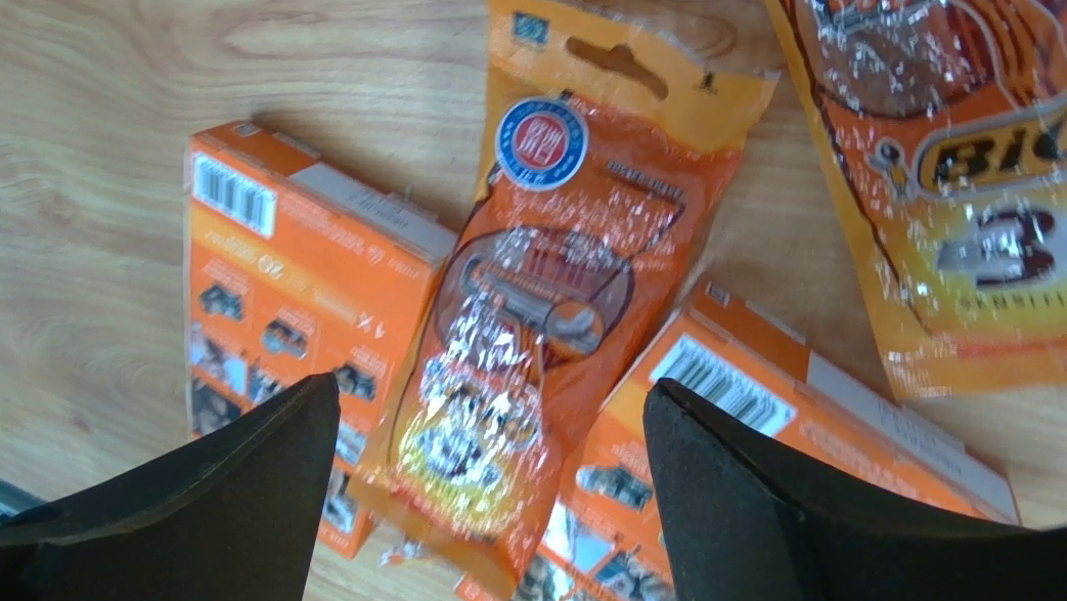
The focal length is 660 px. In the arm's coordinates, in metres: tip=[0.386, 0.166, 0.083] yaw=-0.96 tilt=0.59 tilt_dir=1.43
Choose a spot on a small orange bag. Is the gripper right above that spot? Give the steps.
Small orange bag: pixel (543, 328)
Spot straight below the gripper: (561, 299)
Offset right in the image ≈ -0.004 m
Offset up in the image ≈ -0.009 m
Image right, in the arm's axes = (cos(yaw), sin(yaw)) = (cos(-0.96), sin(-0.96)) = (0.574, -0.819)
Image up, in the arm's axes = (-sin(yaw), cos(yaw)) = (0.819, 0.574)
Move = offset right × image right + offset up × image up = -0.004 × (0.574, -0.819) + (-0.009) × (0.819, 0.574) = (-0.010, -0.002) m
Target = tip + move = (0.386, 0.166) + (-0.010, -0.002) = (0.376, 0.164) m
Length of the move = √((-0.010)² + (-0.002)²) = 0.010 m
Lined up (within 0.02 m)? 0.010 < 0.02, so yes
